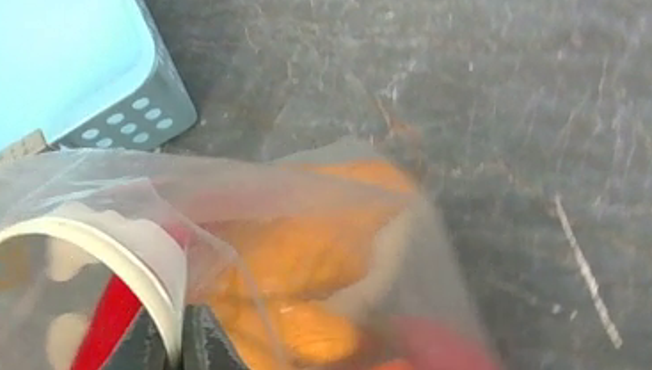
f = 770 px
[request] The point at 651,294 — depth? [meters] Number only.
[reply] 0.348
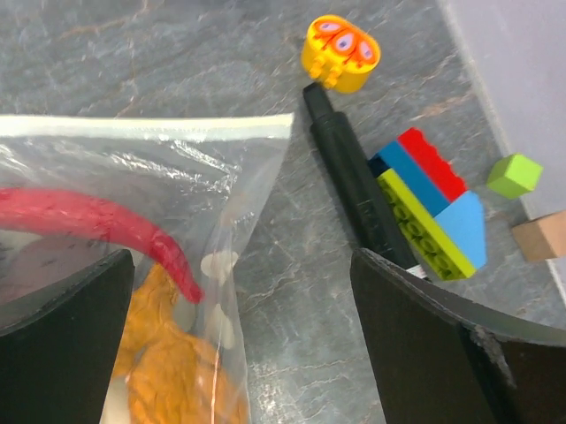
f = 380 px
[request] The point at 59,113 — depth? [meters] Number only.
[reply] 0.300
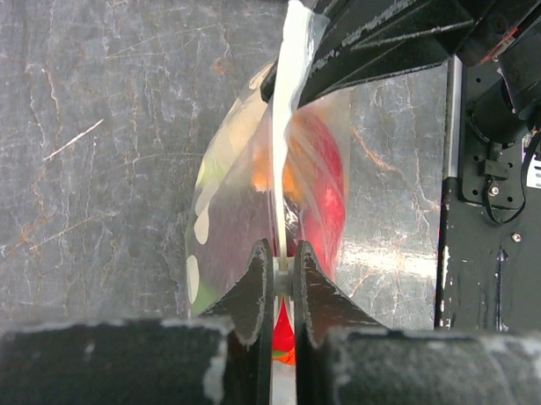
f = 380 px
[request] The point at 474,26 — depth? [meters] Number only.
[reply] 0.137
